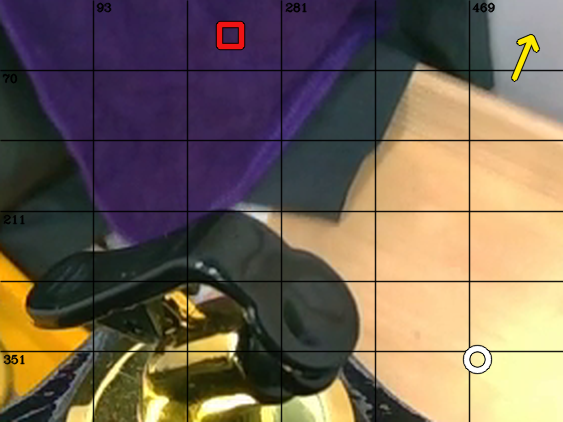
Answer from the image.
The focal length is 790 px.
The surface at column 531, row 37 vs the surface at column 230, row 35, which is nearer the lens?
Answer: the surface at column 230, row 35
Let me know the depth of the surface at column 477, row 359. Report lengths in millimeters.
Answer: approximately 440 millimeters
